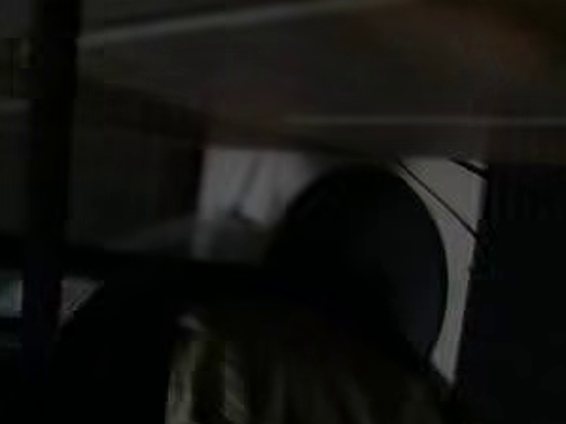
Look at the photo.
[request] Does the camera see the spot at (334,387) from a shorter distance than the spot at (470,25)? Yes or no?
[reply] no
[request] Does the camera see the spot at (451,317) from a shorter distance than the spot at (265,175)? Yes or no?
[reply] yes
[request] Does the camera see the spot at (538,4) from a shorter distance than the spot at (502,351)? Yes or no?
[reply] yes
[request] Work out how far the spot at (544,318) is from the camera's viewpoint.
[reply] It's 81.8 cm away.
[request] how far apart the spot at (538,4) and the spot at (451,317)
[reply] About 69.3 cm.
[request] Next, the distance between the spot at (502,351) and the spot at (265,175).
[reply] Just about 46.6 cm.
